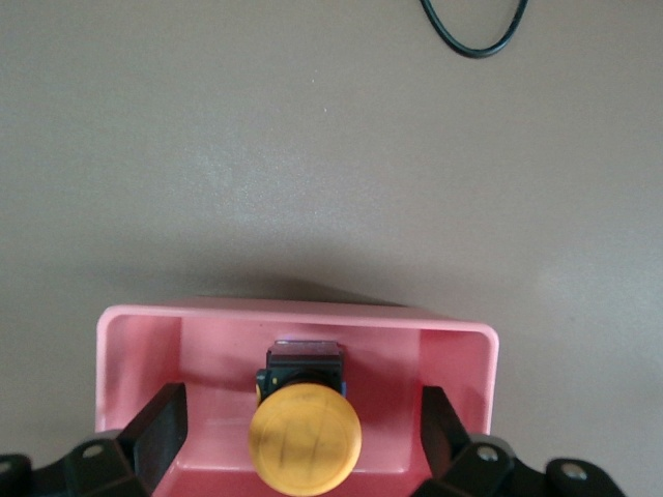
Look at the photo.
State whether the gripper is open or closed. It is open.
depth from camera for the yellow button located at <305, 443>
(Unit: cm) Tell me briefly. Looks like 13.2 centimetres.
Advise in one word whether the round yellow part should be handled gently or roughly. Gently
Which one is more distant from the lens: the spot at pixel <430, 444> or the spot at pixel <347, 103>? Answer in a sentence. The spot at pixel <347, 103> is farther.
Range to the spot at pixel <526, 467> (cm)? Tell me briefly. Around 10.7 centimetres.
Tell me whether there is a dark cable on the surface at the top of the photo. Yes, there is.
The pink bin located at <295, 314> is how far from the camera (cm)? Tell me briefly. Roughly 14.5 centimetres.
